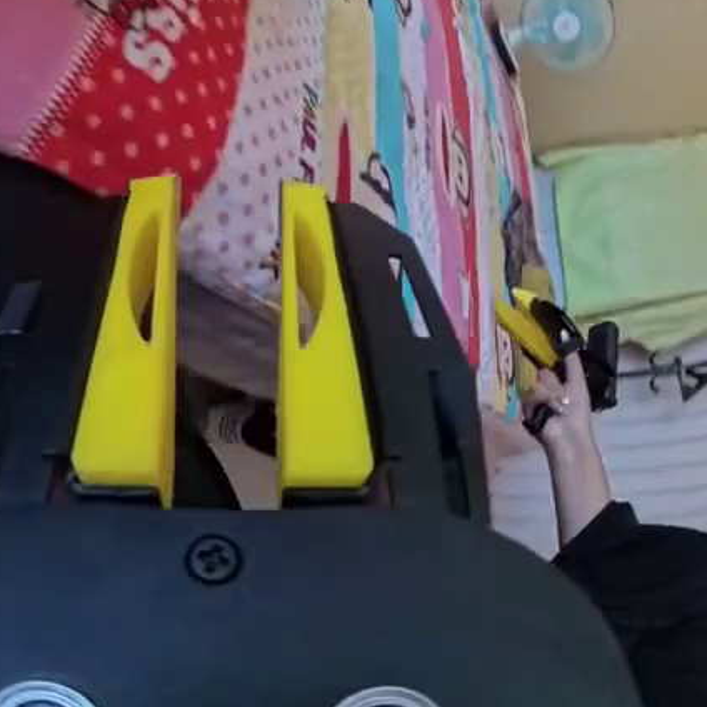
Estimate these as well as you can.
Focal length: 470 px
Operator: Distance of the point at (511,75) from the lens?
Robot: About 1.8 metres.
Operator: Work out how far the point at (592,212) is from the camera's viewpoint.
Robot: About 2.5 metres.
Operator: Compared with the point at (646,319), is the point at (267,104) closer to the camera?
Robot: Yes.
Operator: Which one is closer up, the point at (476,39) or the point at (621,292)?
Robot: The point at (476,39).
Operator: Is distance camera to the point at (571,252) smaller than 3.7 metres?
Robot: Yes.
